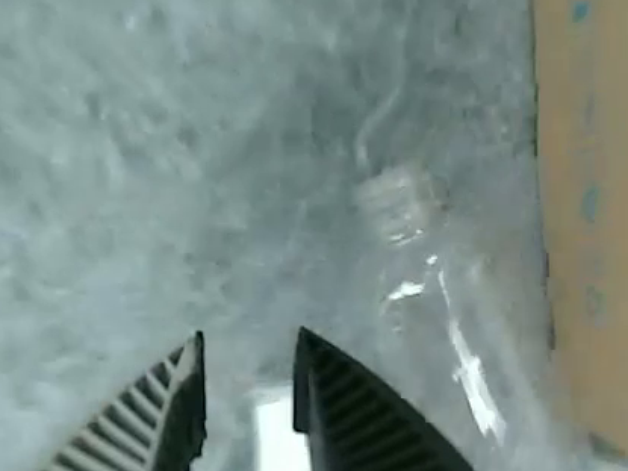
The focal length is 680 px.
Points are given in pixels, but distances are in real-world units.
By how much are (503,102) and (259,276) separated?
0.251 feet

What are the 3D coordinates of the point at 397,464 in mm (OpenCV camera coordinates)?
(12, 33, 97)

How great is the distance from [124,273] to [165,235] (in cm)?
1.5

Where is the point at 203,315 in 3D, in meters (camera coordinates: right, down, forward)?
(-0.029, 0.021, 0.177)

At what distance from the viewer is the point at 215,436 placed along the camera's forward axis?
0.179m

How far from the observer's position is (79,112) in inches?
6.80

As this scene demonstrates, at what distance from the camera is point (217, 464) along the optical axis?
0.588 ft

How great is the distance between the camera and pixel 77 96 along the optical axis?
0.173m

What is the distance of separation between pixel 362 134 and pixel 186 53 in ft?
0.160

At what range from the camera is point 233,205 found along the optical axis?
17.6 cm

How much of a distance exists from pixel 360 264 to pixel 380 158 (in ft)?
0.091

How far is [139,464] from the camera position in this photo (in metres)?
0.095

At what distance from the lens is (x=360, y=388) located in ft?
0.377

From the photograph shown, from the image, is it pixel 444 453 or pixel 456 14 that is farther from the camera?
pixel 456 14

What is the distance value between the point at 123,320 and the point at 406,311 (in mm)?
74

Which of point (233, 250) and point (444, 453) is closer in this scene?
point (444, 453)

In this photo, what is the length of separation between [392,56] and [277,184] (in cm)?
4.3

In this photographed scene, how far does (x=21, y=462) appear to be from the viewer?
0.577 ft

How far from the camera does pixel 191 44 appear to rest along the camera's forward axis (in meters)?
0.174

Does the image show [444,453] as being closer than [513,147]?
Yes

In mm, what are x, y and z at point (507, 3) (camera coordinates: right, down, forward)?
(48, -58, 179)
